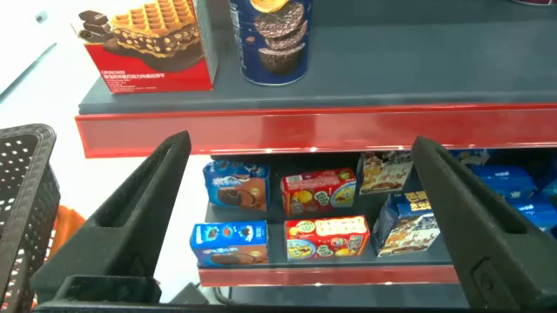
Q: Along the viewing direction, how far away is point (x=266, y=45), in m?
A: Somewhere near 0.23 metres.
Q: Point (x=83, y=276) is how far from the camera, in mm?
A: 63 millimetres.
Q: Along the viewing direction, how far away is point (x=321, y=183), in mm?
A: I'd say 555 millimetres.
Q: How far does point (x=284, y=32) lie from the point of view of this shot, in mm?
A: Around 219 millimetres.
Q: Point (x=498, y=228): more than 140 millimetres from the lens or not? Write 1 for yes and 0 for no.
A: 0
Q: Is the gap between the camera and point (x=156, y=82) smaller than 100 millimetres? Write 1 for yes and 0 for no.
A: 0
